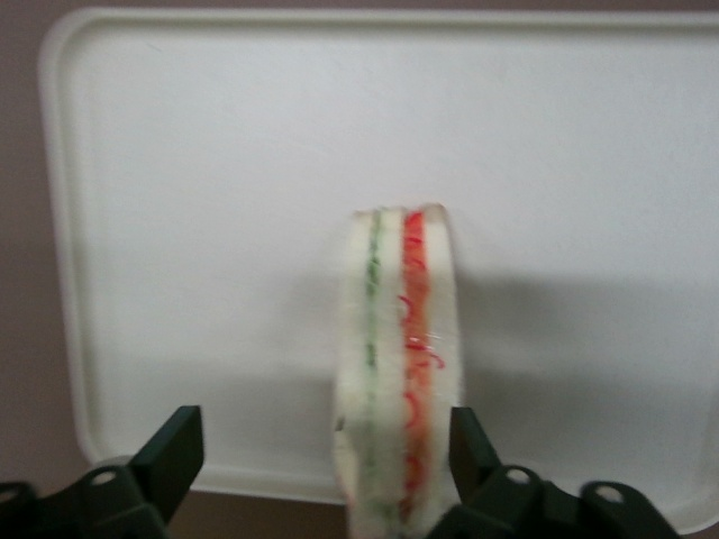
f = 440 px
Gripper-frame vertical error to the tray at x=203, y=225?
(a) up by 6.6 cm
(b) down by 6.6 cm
a
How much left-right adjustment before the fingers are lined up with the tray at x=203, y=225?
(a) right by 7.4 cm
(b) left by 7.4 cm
b
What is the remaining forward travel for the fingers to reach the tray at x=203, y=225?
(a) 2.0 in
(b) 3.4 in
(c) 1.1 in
b
